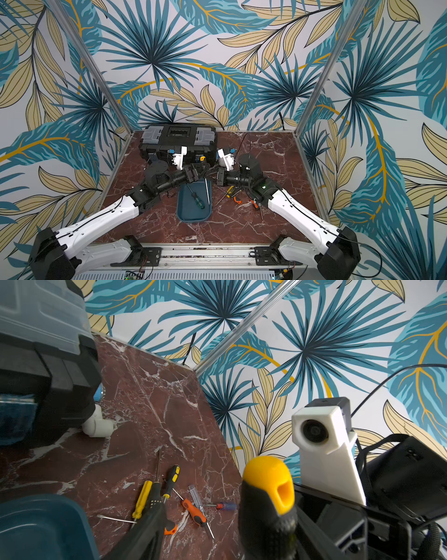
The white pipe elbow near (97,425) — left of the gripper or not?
yes
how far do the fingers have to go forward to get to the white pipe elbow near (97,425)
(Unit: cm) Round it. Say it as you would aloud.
twenty centimetres
